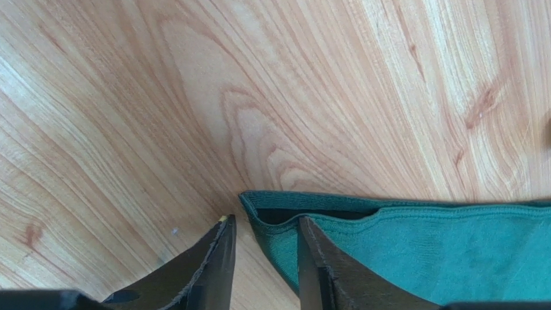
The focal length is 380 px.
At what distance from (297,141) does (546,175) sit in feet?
0.720

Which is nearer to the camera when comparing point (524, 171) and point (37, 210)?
point (37, 210)

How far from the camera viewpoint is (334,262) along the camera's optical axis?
95 millimetres

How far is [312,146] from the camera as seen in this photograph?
0.531 feet

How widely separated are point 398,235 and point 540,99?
0.431 ft

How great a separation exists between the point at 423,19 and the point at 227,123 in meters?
0.103

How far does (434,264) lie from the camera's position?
0.224 m

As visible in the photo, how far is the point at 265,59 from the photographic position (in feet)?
0.461

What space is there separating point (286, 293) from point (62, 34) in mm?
139

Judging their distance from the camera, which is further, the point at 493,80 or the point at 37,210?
the point at 493,80

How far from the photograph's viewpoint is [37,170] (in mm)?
113

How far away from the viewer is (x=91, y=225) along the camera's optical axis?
12.5cm

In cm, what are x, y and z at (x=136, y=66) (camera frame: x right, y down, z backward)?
(-4.4, -2.8, -11.9)

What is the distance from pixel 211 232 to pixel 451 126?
0.483 feet

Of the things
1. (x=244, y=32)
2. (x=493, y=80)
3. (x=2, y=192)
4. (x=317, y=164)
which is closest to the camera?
(x=2, y=192)

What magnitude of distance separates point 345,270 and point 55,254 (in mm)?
96

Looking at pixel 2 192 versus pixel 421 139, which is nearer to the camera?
pixel 2 192

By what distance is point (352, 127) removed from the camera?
0.170 m

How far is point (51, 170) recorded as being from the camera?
115 mm

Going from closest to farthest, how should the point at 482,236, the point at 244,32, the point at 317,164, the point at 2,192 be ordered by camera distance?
the point at 2,192, the point at 244,32, the point at 317,164, the point at 482,236

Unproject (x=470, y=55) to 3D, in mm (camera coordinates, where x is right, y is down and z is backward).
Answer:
(99, -50, -196)

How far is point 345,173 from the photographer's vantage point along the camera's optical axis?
6.90 inches

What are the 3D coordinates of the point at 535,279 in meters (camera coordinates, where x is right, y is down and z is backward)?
(0.211, 0.101, -0.301)
